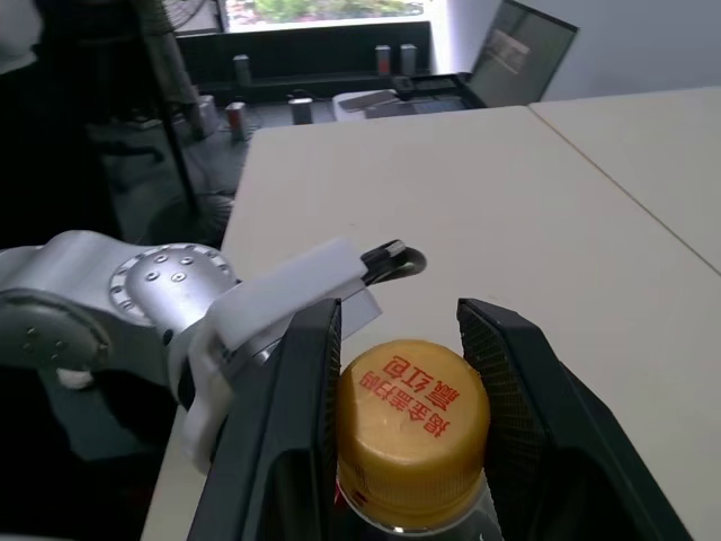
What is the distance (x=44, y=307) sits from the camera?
0.202m

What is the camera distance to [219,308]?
0.126 metres

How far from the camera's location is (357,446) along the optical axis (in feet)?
0.240

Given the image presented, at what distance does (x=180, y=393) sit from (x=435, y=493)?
0.141m

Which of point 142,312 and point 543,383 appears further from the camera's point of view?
point 142,312

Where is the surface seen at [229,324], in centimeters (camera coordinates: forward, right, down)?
(12.3, -3.5, 1.5)

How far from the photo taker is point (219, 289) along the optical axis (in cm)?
20.1

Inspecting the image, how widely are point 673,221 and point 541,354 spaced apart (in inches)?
15.74

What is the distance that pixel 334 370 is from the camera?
0.079 metres

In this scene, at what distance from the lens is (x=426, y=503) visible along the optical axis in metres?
0.072

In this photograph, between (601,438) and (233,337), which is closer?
(601,438)

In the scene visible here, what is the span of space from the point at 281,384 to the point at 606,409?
48 mm

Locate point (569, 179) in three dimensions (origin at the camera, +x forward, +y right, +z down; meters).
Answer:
(0.451, 0.221, -0.094)

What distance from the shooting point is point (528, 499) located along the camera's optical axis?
0.065 meters

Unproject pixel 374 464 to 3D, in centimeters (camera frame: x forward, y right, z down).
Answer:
(7.1, 0.3, 3.1)

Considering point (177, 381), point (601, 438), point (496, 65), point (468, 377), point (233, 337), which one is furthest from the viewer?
point (496, 65)

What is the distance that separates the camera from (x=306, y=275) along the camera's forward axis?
128mm

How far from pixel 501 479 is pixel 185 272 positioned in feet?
0.561

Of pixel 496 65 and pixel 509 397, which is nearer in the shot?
pixel 509 397

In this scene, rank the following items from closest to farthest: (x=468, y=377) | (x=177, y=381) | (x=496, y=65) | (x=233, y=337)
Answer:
(x=468, y=377) → (x=233, y=337) → (x=177, y=381) → (x=496, y=65)

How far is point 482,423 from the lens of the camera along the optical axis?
0.246ft

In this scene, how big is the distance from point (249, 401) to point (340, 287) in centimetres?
6.4
